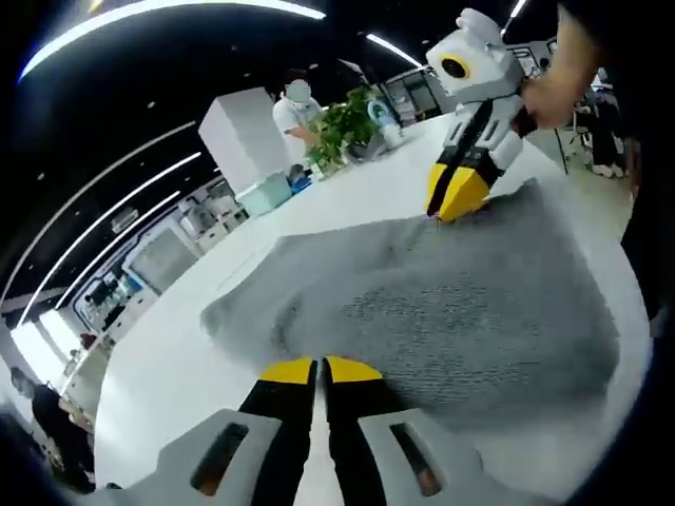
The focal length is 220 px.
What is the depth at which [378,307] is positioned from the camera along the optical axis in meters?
0.132

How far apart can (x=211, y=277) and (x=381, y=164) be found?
0.554 metres

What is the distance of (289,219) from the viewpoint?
22.25 inches

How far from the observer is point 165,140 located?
9.332 ft

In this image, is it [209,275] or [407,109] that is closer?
[209,275]

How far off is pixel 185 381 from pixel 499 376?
0.283 m

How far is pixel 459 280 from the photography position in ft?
0.382

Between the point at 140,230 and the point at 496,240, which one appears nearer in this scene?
the point at 496,240

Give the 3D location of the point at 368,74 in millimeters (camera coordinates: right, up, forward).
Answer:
(438, 1911, 1744)

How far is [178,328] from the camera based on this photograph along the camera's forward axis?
0.338 metres

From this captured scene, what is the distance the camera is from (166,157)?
3.462m

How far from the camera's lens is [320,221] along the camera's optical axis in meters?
0.408

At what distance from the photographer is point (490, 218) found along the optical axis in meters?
0.150

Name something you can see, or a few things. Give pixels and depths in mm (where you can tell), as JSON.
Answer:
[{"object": "white box", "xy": [237, 132], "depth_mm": 2849}, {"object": "person", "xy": [290, 105]}, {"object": "grey towel", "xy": [443, 306], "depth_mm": 109}, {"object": "white table", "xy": [158, 369], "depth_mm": 238}]

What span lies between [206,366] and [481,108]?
378 mm

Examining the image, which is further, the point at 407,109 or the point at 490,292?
the point at 407,109

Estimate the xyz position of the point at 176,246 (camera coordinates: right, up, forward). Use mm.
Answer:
(-768, 50, 957)

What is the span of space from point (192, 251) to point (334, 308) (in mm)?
1122
